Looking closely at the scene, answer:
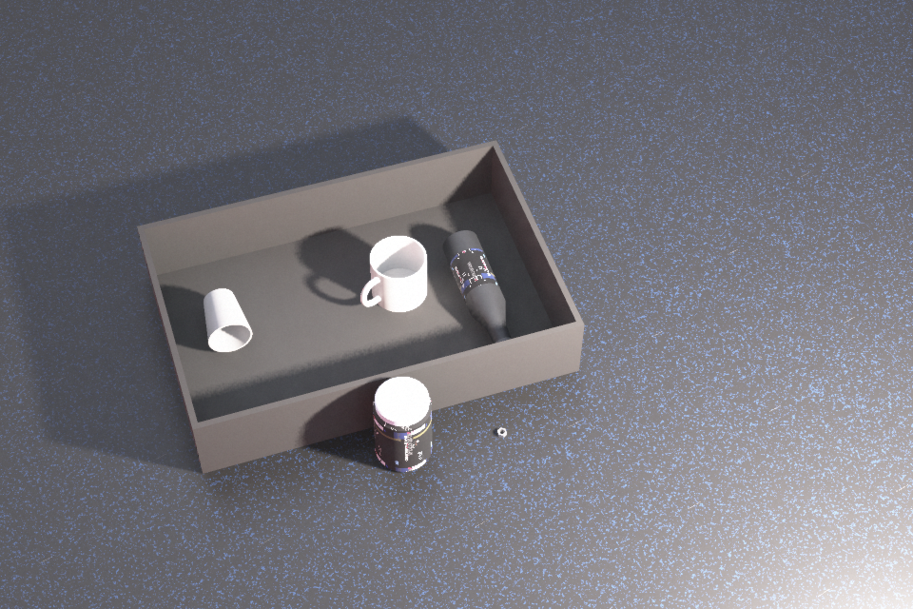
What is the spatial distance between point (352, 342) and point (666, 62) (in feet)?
2.767

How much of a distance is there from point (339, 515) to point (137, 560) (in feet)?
0.968

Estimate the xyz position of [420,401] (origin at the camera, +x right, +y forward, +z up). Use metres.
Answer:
(-0.051, 2.244, -0.139)

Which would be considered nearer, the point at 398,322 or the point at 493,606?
the point at 493,606

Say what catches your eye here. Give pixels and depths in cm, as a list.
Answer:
- jar (402, 423): 222.8 cm
- mug (397, 274): 255.2 cm

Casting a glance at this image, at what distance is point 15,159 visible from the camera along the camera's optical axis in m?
2.710

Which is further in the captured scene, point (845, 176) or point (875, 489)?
point (845, 176)

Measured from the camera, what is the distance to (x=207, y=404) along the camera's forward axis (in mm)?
2399

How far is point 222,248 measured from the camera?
2.554 meters

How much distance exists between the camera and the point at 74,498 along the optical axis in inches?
90.57

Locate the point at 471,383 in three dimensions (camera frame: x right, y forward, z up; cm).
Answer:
(2.2, 237.4, -11.9)

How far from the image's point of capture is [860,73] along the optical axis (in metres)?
2.854

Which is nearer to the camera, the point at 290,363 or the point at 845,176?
the point at 290,363

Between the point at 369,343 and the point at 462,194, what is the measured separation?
13.30 inches

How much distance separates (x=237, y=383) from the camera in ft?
7.953

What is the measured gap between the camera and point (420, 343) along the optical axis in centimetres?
247.2

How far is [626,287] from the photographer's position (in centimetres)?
254.7

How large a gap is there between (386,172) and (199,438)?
560 millimetres
